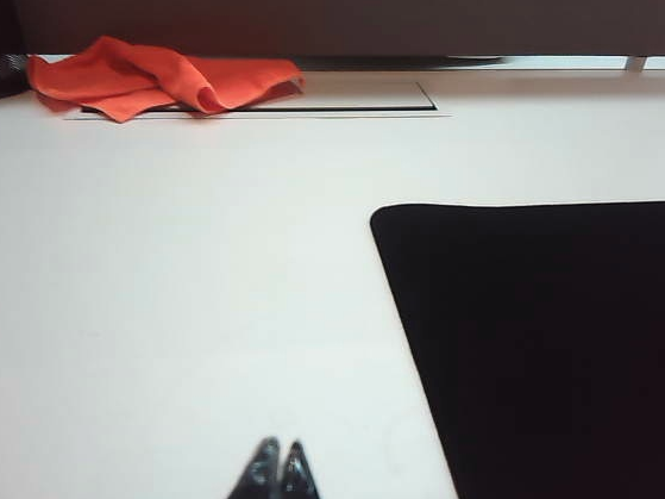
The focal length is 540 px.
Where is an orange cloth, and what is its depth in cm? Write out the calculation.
Position in the image: (119, 78)
Opposite edges: (27, 67), (260, 98)
Size in the image = sqrt((260 - 27)**2 + (98 - 67)**2) = 235 px
Real size ~ 25.2 cm
Distance from the camera = focal length * real size / size in the image = 540 * 25.2 / 235 = 57.9 cm
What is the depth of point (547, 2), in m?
0.665
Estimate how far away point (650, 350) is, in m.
0.300
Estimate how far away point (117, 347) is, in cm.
29.3
